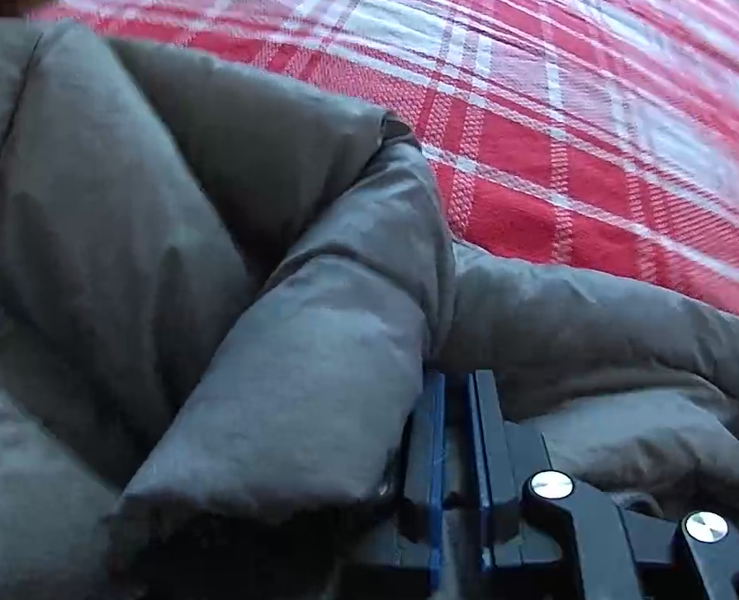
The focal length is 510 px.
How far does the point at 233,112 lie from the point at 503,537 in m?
0.10

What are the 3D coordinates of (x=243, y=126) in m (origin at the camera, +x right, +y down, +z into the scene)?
(-0.028, -0.036, 0.101)

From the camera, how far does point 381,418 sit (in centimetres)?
7.7

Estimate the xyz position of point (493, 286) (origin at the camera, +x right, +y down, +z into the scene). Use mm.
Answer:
(31, -3, 124)

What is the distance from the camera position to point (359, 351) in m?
0.08

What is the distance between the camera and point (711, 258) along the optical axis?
178mm

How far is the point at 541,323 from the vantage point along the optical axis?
0.401 feet

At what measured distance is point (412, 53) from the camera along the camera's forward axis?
0.20 m

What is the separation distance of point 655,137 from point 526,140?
92 mm

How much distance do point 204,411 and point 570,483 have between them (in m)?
0.06

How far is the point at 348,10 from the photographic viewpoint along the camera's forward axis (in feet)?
0.68

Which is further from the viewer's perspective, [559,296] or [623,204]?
[623,204]

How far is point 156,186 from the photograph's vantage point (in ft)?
0.28

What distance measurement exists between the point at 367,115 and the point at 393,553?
8.5 centimetres

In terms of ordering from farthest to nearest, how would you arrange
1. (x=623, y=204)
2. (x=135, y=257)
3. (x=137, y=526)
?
1. (x=623, y=204)
2. (x=135, y=257)
3. (x=137, y=526)

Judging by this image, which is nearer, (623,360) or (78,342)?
(78,342)

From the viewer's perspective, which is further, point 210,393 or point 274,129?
point 274,129

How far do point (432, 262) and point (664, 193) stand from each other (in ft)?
0.52

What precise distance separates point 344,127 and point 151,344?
0.191ft

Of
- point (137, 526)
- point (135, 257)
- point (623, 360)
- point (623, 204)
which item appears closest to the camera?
point (137, 526)

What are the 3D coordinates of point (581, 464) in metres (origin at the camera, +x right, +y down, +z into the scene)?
(0.046, 0.038, 0.102)

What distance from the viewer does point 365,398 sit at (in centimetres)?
7.6

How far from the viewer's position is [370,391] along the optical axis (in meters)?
0.08
